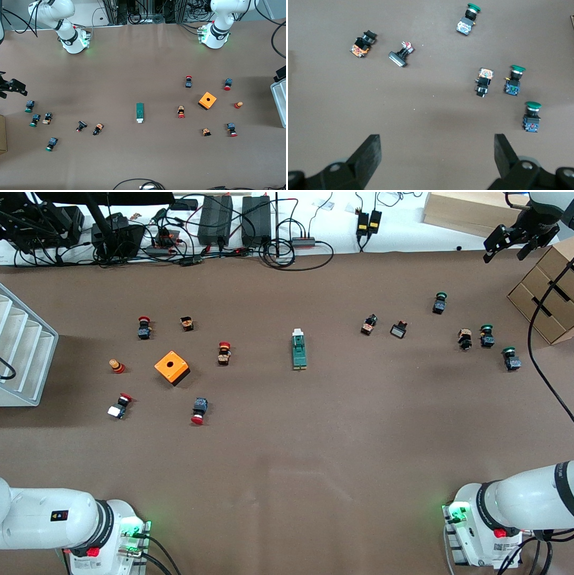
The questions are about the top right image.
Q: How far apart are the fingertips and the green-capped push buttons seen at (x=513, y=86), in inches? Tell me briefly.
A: About 15.5 inches straight-line.
